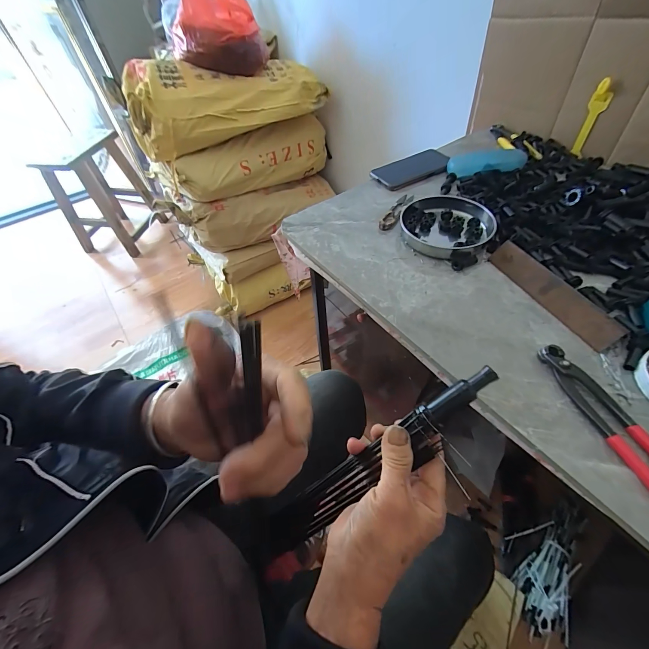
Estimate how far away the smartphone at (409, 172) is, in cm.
62.3
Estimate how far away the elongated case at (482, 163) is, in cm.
61.5
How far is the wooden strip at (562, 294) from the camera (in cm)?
39.9
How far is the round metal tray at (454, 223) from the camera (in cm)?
49.4
